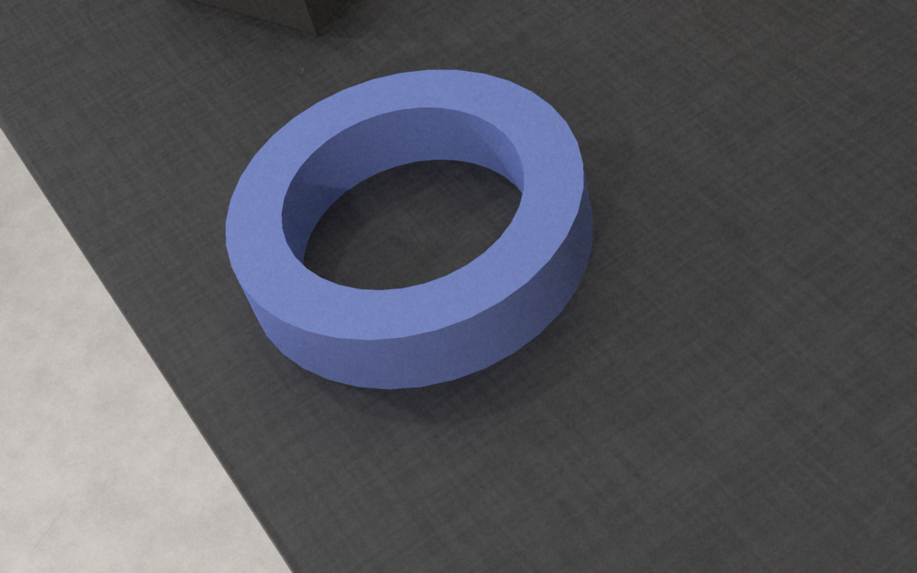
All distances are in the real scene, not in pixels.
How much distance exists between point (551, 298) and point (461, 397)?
0.039 meters

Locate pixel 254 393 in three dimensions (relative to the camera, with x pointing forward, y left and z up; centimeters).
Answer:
(40.7, 6.1, -3.2)

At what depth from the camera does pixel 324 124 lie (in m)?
0.442

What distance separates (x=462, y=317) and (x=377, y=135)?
9.3 centimetres

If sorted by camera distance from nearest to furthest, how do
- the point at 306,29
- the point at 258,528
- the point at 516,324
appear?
the point at 516,324
the point at 306,29
the point at 258,528

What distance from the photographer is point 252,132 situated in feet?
1.586

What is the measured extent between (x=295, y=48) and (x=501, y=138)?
0.118 meters

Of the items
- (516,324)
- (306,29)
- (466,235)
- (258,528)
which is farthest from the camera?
(258,528)

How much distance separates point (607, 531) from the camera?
35.5cm

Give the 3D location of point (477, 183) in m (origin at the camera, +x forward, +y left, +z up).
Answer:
(0.445, -0.006, 0.034)

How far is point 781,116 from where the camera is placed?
438mm

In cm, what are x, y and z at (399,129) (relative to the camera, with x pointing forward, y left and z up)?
(44.6, 1.9, 5.1)

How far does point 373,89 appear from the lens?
449 millimetres

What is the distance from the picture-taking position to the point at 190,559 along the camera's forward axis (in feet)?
4.574

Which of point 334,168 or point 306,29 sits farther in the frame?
point 306,29

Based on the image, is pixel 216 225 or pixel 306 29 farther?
pixel 306 29

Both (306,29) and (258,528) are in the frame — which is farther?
(258,528)

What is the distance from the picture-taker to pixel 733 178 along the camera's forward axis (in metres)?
0.425

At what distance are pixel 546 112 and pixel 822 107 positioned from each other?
0.298ft

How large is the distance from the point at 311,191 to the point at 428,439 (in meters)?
0.101

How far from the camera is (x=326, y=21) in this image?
514mm

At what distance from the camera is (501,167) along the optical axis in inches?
17.41

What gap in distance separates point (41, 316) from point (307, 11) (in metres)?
1.249
